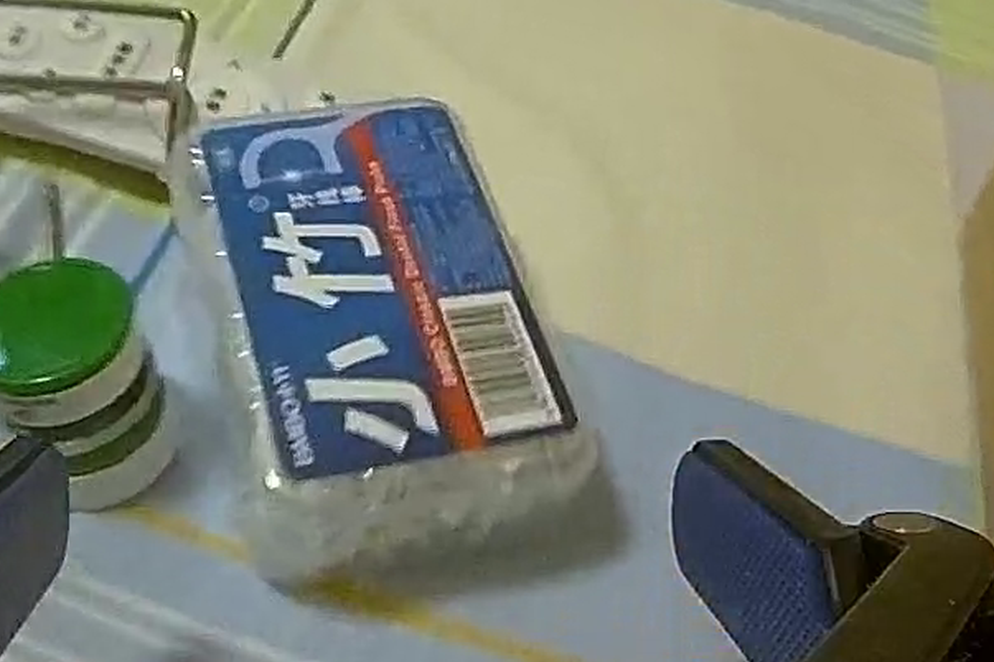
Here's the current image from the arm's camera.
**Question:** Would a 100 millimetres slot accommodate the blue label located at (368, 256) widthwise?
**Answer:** yes

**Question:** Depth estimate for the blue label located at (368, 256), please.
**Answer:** Approximately 20.6 centimetres.

